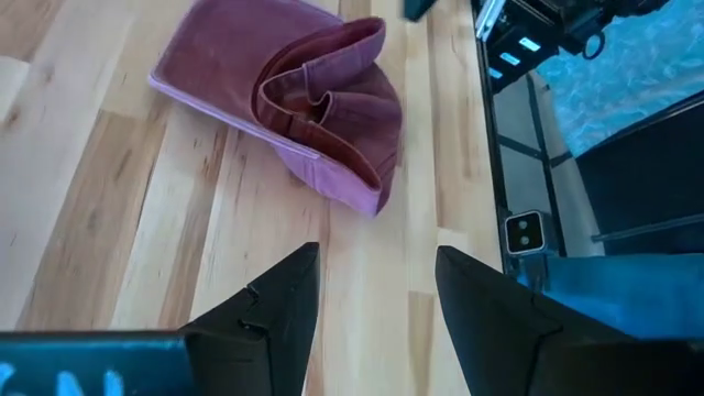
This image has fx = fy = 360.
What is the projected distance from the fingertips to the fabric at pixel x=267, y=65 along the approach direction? 9.7in
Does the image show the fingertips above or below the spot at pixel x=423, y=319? above
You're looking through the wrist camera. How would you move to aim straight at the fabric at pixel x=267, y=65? left 3.5in / up 2.4in
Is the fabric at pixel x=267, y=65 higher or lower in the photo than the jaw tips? higher
